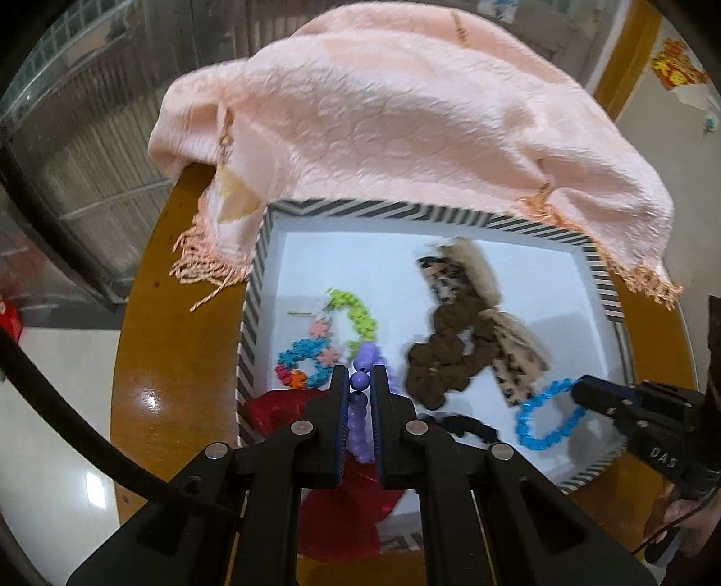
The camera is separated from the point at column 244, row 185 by 18 cm.
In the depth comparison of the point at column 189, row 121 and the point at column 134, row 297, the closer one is the point at column 189, row 121.
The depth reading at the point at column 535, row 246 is 25 cm.
